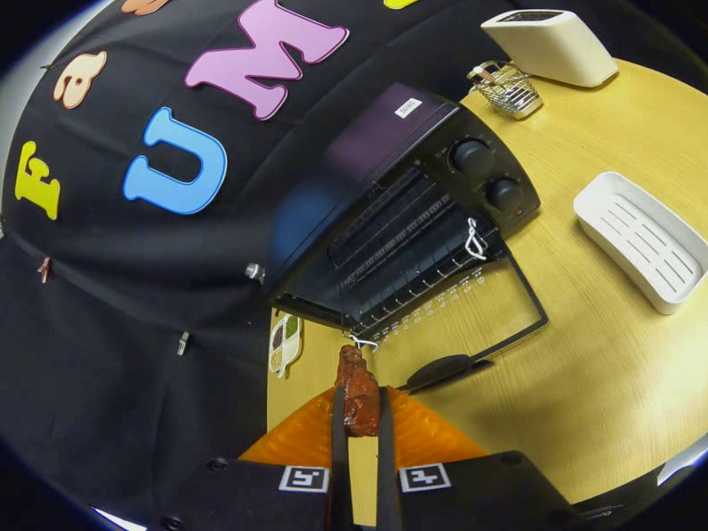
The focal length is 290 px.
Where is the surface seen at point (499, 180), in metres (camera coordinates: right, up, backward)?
(0.146, 0.099, -0.257)

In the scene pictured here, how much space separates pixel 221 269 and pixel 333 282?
601 millimetres

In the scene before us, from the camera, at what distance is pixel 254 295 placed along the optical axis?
0.976 metres

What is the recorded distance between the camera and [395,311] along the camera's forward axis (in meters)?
0.404

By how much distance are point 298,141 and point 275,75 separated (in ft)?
0.739

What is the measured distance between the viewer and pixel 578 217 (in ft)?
0.722

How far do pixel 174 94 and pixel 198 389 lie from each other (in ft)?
3.403

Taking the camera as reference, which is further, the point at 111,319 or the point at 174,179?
the point at 111,319

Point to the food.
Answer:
(361,394)

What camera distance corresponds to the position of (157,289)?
879mm

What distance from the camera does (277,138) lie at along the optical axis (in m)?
0.688

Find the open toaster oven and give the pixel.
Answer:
(403, 206)

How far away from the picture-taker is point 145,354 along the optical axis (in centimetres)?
83.2

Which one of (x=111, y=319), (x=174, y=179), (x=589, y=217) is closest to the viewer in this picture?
(x=589, y=217)

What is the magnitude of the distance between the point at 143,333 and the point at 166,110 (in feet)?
2.884

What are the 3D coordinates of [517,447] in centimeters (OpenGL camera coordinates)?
(15.9, -20.3, -19.7)

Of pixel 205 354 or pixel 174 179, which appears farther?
pixel 205 354

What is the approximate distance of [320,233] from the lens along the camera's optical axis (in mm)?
298

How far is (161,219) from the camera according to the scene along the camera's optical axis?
2.508 ft
